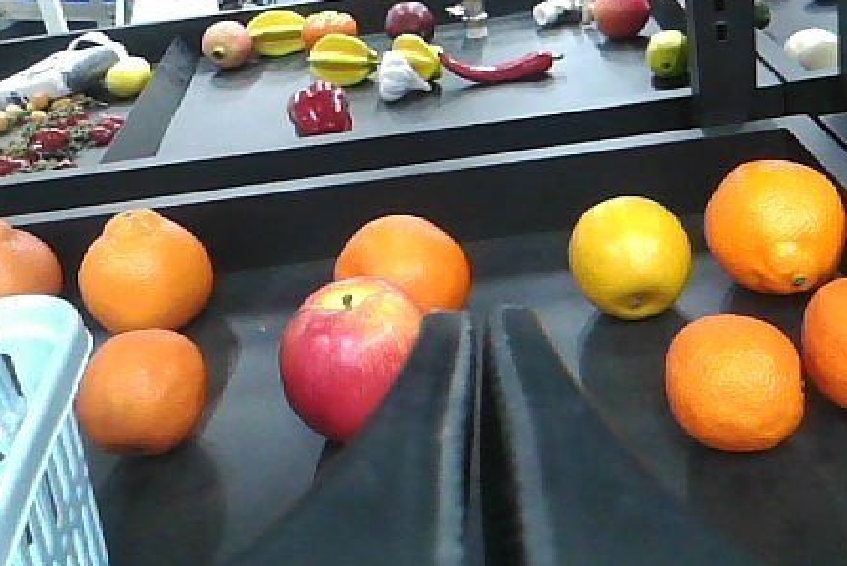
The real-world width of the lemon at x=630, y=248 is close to 8.3 centimetres.
